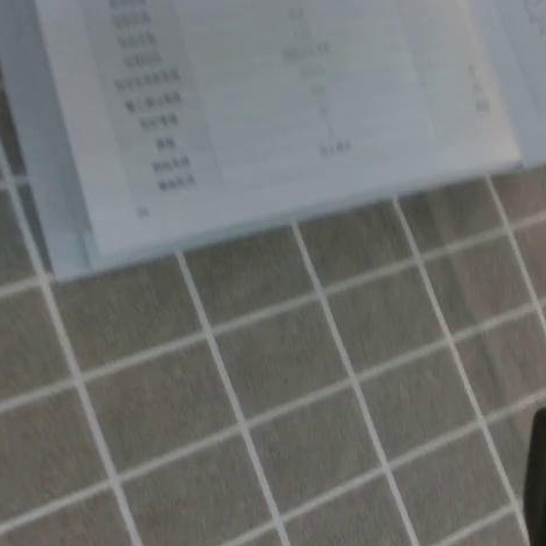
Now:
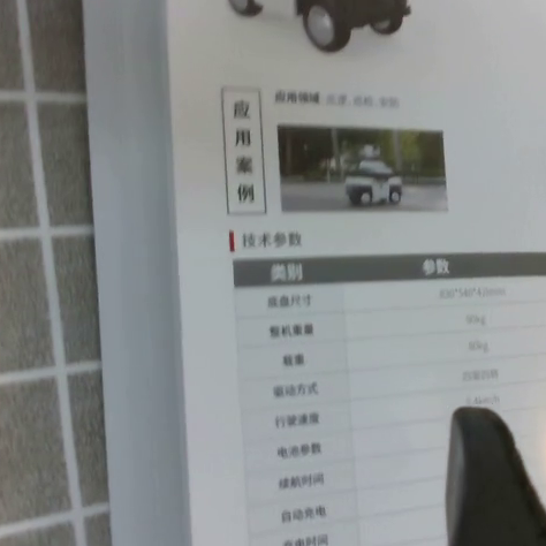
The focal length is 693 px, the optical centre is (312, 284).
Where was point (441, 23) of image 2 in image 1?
out of view
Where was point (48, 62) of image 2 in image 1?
out of view
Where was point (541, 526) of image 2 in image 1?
on the gripper
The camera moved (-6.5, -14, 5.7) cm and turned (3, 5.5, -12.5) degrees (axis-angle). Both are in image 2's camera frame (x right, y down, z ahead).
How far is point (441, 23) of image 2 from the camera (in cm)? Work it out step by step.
Match in image 1: out of view, so can't triangulate
Depth by eye ≈ 25.9 cm
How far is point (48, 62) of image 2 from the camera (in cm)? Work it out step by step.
Match in image 1: out of view, so can't triangulate
Depth by eye ≈ 23.4 cm
